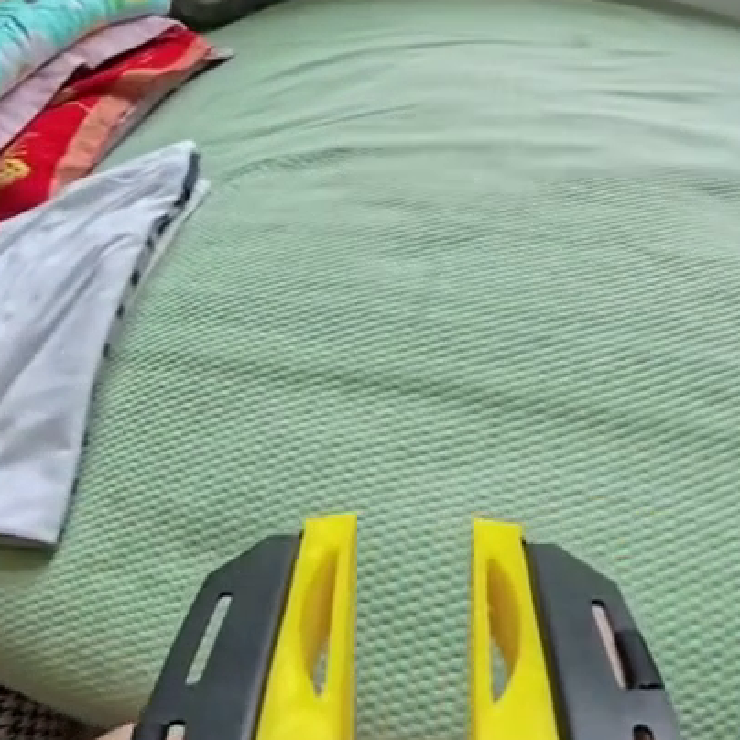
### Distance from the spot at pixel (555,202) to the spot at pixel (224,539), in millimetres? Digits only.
331

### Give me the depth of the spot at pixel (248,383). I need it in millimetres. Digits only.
315

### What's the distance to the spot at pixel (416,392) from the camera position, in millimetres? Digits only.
287

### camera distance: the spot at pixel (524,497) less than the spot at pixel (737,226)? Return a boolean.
true

